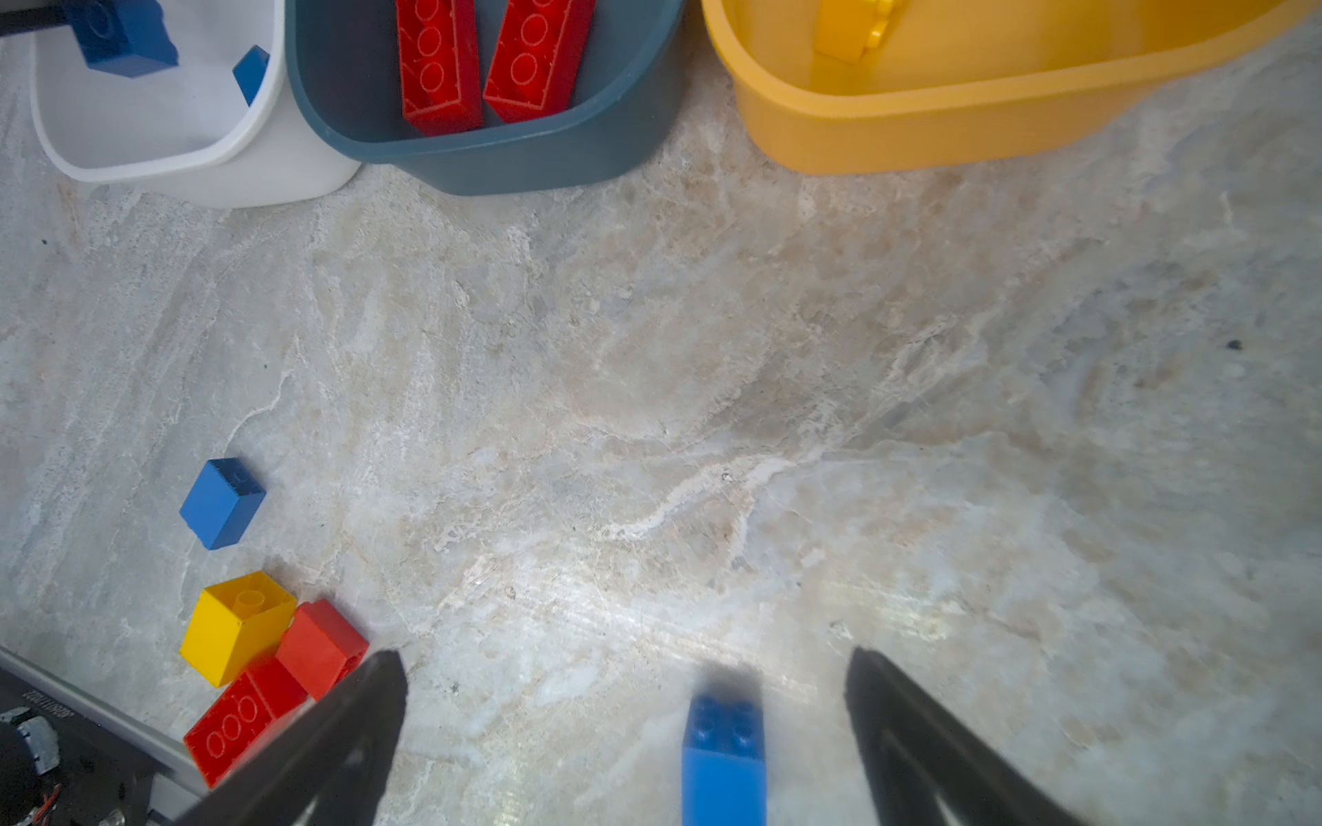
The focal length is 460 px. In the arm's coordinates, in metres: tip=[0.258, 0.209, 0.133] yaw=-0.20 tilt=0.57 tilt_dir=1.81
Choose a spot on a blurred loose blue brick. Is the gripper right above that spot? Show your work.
Blurred loose blue brick: pixel (721, 758)
Going straight down, the gripper lands at: (693, 544)
Error right in the picture ≈ 0.013 m
Error up in the picture ≈ -0.070 m
Picture right, in the arm's axes = (cos(yaw), sin(yaw)) = (cos(-0.20), sin(-0.20)) = (0.980, -0.199)
Picture up, in the arm's axes = (-sin(yaw), cos(yaw)) = (0.199, 0.980)
Move = error right · picture right + error up · picture up = 0.013 · (0.980, -0.199) + (-0.070) · (0.199, 0.980) = (-0.001, -0.071) m
New position = tip + move = (0.258, 0.209) + (-0.001, -0.071) = (0.257, 0.138) m
Distance to move = √((-0.001)² + (-0.071)²) = 0.071 m
Lined up (within 0.02 m)? 0.071 ≥ 0.02, so no
